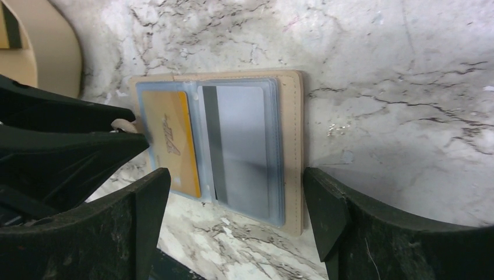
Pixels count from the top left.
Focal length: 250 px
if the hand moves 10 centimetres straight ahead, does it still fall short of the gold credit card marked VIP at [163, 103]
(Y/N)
N
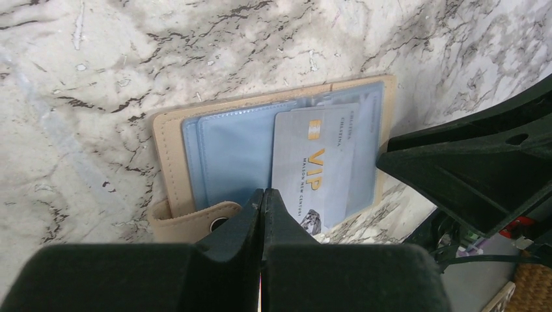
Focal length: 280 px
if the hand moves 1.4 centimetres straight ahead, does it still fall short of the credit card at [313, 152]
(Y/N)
Y
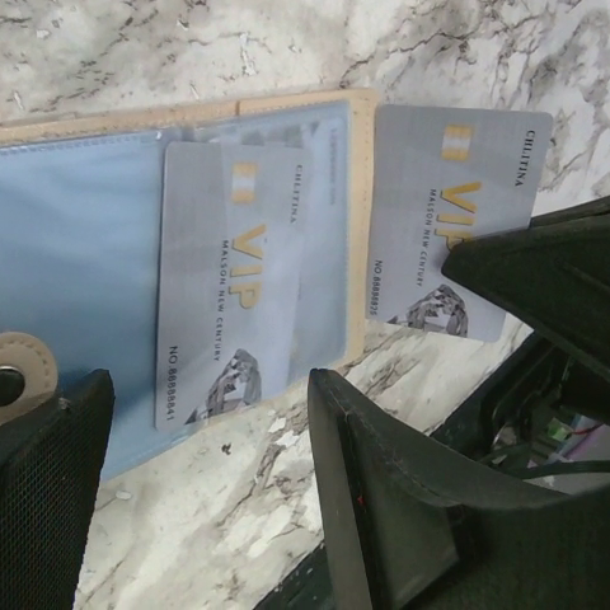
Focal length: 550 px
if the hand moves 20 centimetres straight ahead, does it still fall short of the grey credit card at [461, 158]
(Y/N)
N
